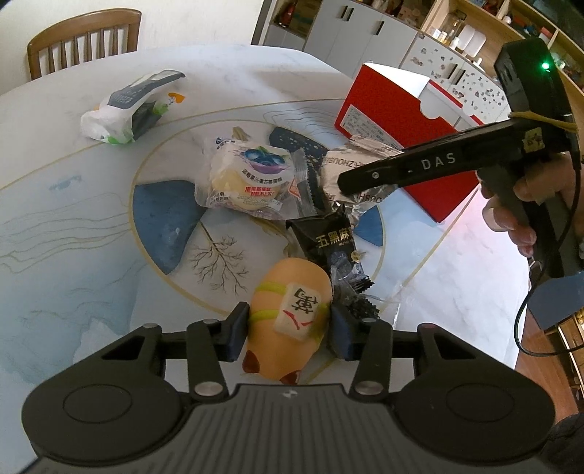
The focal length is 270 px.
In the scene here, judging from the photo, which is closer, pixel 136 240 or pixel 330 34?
pixel 136 240

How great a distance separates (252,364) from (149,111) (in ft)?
0.867

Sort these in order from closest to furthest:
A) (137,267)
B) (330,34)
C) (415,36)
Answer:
(137,267), (415,36), (330,34)

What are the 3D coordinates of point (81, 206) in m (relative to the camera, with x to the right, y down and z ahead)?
(-0.176, -0.037, 0.180)

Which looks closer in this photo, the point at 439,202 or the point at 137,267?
the point at 137,267

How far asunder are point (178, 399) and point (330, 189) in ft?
0.603

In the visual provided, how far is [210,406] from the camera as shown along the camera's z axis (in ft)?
0.176

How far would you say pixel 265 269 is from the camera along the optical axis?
0.204 meters

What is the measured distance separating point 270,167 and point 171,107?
19.6cm

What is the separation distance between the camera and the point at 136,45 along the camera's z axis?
696 millimetres

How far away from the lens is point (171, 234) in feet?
0.640

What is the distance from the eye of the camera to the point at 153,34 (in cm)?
73.9

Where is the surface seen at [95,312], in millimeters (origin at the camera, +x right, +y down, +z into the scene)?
(-129, 42, 145)

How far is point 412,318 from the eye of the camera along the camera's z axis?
0.219 m

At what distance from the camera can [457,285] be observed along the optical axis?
26.3 centimetres

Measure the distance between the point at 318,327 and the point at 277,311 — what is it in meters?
0.022

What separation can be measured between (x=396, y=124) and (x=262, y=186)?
0.208 m

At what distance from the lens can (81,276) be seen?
0.153 meters

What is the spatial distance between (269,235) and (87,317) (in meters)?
0.154

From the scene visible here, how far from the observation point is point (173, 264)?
183 mm

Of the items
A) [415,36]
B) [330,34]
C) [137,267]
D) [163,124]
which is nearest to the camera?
[137,267]

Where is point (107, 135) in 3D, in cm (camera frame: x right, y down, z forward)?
(-17.9, -11.2, 20.9)

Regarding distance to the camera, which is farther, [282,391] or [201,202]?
[201,202]
